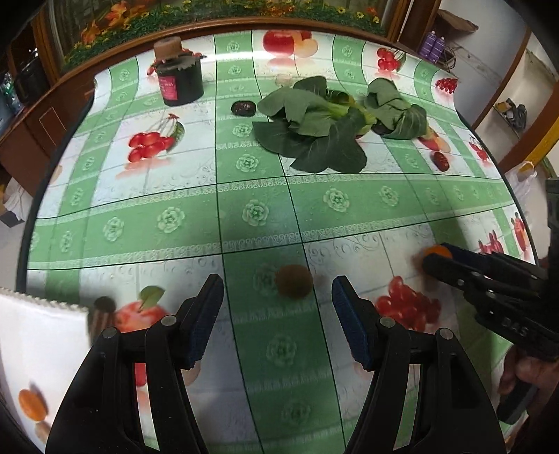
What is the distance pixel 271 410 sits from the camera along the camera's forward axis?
10.5 cm

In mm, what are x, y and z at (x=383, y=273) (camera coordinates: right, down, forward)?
(84, 36, 153)

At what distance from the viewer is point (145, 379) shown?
102 millimetres

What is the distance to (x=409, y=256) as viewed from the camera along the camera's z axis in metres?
0.161

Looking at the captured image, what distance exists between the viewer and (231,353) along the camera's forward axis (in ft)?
0.396

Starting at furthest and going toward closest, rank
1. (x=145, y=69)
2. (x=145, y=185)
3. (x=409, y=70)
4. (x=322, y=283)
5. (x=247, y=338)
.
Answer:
(x=409, y=70) → (x=145, y=69) → (x=145, y=185) → (x=322, y=283) → (x=247, y=338)

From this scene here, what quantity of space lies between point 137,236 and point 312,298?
5.60 inches

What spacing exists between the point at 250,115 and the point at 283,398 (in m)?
0.265

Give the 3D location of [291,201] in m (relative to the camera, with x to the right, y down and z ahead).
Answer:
(0.012, -0.022, 0.173)

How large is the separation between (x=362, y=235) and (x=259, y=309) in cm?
10.0

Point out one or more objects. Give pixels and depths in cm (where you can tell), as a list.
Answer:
- dark jar (180, 82): 19.4 cm
- wooden cabinet (45, 115)
- dark wrinkled fruit (243, 108): 20.6 cm
- white tray (42, 342)
- round table (244, 215): 16.3 cm
- small brown fruit (293, 281): 14.5 cm

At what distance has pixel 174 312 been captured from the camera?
127mm

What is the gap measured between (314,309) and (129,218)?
0.165 metres

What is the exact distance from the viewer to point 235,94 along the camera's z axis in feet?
0.792

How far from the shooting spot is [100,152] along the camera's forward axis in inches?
7.20

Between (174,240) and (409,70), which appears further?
(409,70)

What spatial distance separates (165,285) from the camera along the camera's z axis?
0.441 ft

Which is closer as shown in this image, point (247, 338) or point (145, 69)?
point (247, 338)
